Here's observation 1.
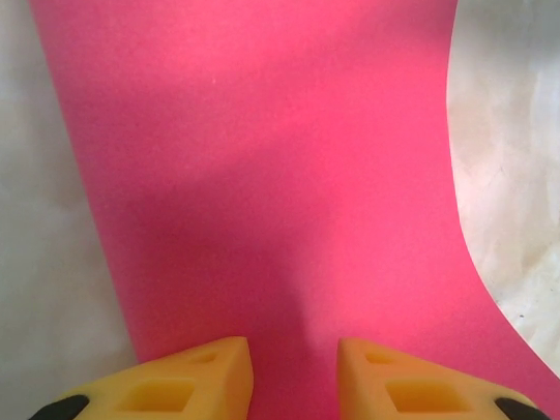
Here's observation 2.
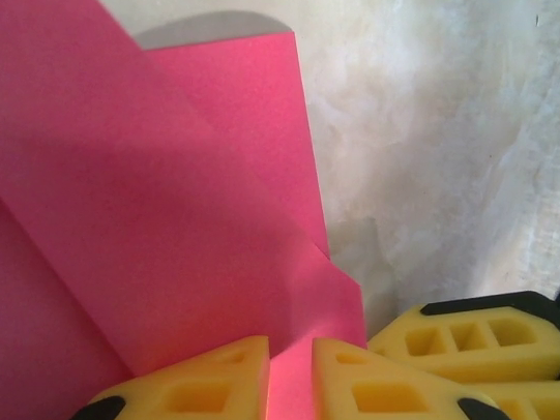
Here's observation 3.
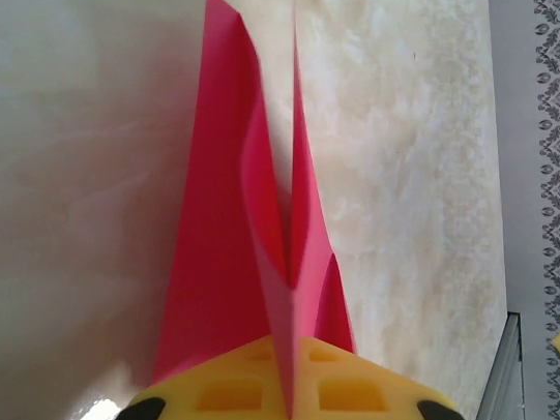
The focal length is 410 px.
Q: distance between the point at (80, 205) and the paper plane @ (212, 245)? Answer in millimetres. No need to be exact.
37
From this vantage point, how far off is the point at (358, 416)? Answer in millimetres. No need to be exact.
59
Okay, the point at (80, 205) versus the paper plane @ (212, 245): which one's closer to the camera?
point at (80, 205)
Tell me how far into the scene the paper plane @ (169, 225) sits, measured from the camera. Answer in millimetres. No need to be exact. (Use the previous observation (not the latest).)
71
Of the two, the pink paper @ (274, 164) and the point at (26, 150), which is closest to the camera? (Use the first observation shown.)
point at (26, 150)
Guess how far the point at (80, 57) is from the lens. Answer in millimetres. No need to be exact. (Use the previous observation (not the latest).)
58
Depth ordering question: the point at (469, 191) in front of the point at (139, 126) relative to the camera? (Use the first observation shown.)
no
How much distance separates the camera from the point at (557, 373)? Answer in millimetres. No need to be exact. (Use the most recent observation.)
601
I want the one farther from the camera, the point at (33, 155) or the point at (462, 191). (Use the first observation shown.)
point at (462, 191)
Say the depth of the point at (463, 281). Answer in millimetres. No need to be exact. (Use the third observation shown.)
349
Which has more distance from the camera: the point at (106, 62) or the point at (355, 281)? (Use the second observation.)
point at (355, 281)
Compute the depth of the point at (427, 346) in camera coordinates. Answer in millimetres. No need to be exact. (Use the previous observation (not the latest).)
101
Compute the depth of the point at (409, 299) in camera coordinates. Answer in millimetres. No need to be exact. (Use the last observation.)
245
